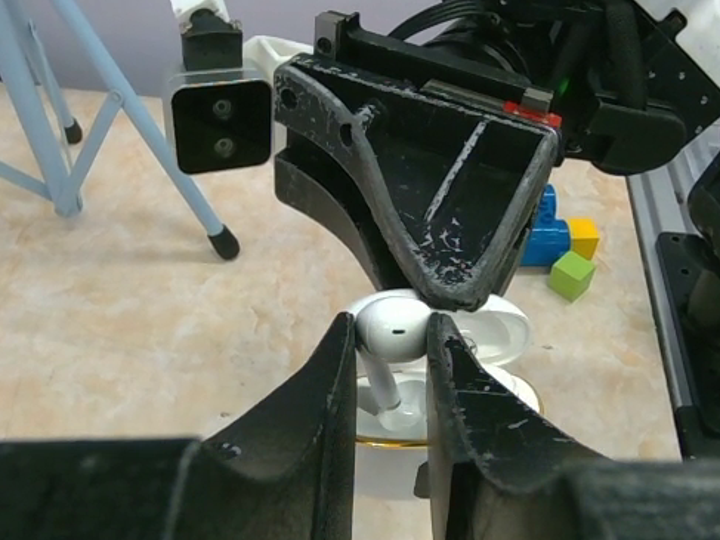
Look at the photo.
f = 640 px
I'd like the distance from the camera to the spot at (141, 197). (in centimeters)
About 59.7 centimeters
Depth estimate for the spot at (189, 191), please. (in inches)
About 19.7 inches
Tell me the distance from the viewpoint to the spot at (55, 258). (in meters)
About 0.541 meters
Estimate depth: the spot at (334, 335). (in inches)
About 5.3 inches
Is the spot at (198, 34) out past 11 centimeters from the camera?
Yes
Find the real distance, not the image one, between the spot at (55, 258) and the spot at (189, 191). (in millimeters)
About 137 millimeters
